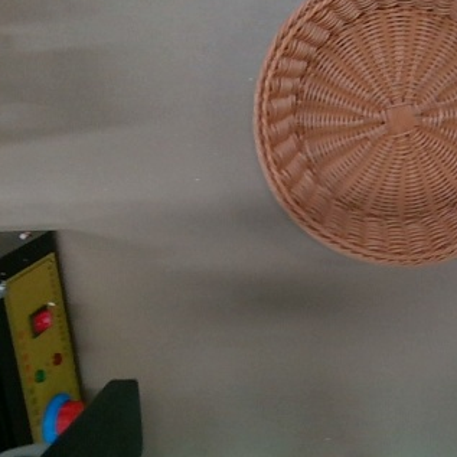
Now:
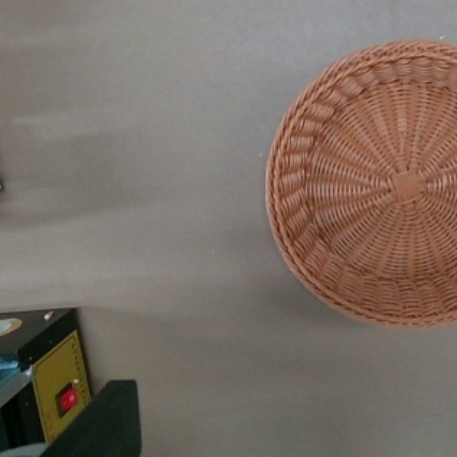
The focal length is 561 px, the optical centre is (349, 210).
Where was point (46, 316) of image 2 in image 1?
[22, 236]
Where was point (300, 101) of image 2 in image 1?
[294, 20]
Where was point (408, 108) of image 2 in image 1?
[407, 36]
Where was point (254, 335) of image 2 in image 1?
[236, 267]
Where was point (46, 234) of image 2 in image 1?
[25, 151]
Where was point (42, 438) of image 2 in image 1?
[13, 356]
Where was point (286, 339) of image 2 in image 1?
[269, 273]
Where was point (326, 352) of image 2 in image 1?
[309, 289]
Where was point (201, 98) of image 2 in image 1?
[191, 15]
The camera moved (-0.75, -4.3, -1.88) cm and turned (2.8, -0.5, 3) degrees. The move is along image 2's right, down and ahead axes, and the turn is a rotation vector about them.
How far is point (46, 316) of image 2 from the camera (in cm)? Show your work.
Same point in image 1: (22, 236)
Lens distortion: small
With the camera's turn undone = (22, 236) rotated by (-2.8, 0.5, -3) degrees = (30, 280)
Parallax in y = 280 - 316 = -36 px
Pixels from centre = 280 - 210 = 70 px
Depth = (focal length * move down - pixels from centre * move ahead) / parallax = (561 * (-4.3) - 70 * (-1.88)) / (-36) = (-2412.3 - (-131.6)) / (-36) = -2280.7 / (-36) = 63.4 cm
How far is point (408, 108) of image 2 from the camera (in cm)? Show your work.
Same point in image 1: (407, 36)
Lens distortion: small
With the camera's turn undone = (407, 36) rotated by (-2.8, 0.5, -3) degrees = (403, 63)
Parallax in y = 63 - 108 = -45 px
Pixels from centre = 63 - 210 = -147 px
Depth = (focal length * move down - pixels from centre * move ahead) / parallax = (561 * (-4.3) - (-147) * (-1.88)) / (-45) = (-2412.3 - 276.36) / (-45) = -2688.66 / (-45) = 59.7 cm
